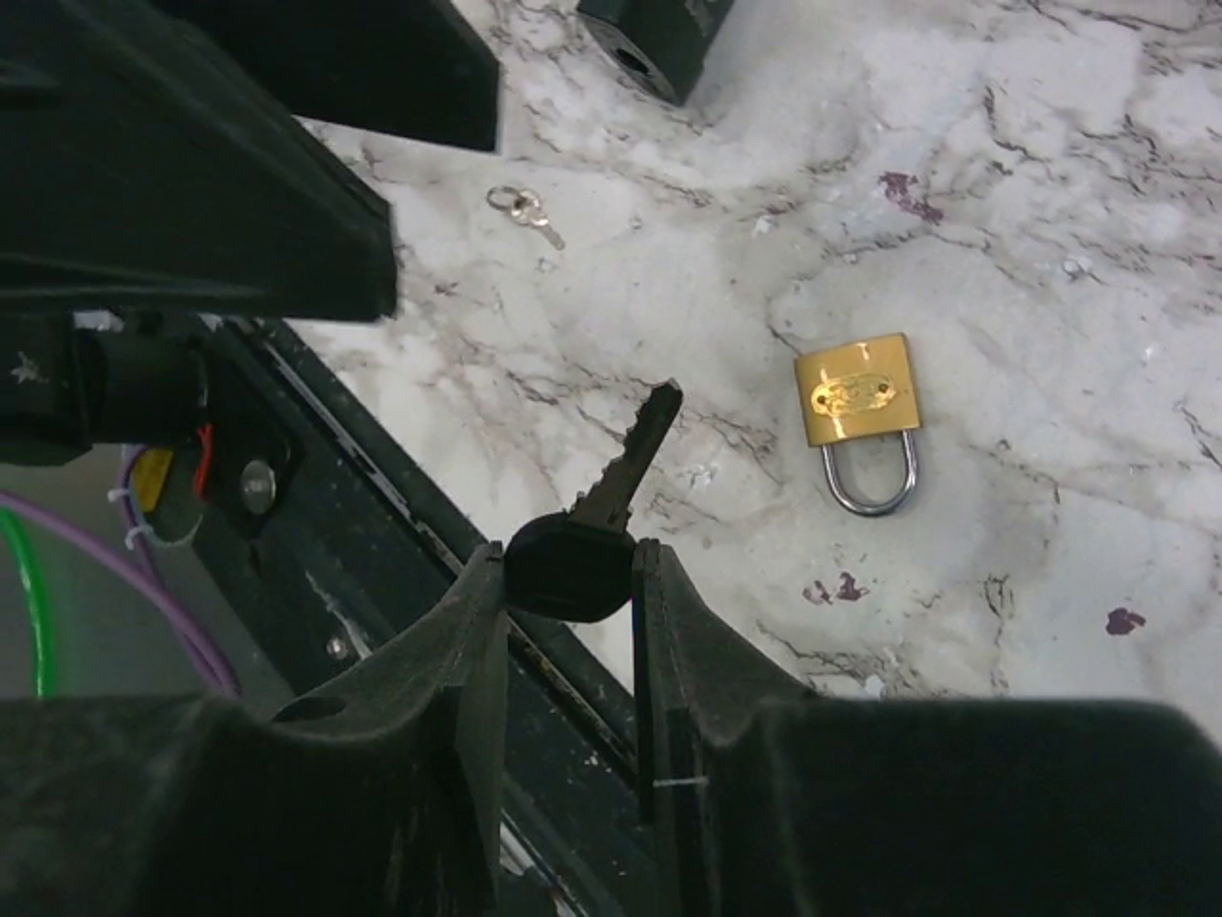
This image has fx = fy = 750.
In the real world, the longest dimension of the small brass padlock located at [854, 386] is about 5.7 cm.
Depth-wise, of the key located at [569, 558] and the black padlock located at [659, 39], the nearer is the key.
The black padlock located at [659, 39] and the key located at [569, 558] sit about 19.7 cm from each other.
A gripper closing on the small brass padlock located at [854, 386] needs an opening of about 3.5 cm.
